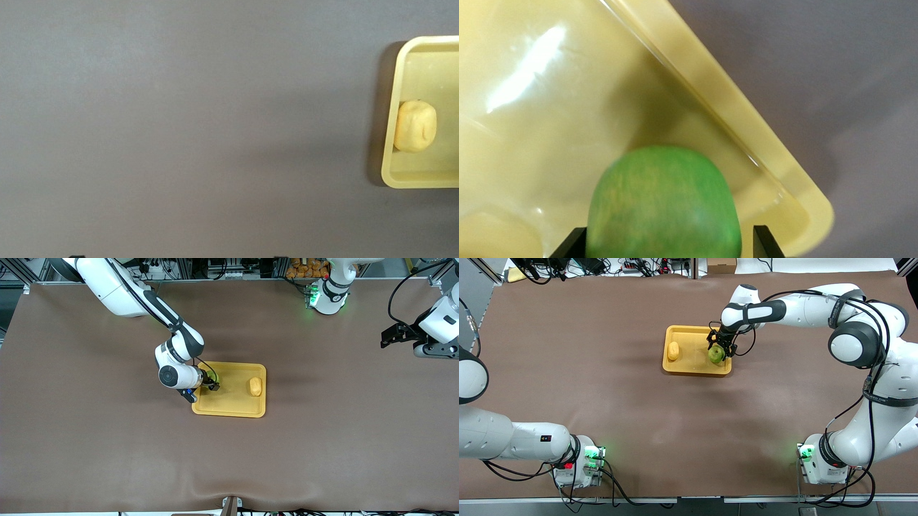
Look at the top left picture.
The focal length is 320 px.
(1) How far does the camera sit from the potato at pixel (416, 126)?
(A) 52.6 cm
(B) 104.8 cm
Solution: A
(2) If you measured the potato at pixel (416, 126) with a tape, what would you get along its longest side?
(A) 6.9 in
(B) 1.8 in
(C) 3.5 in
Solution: C
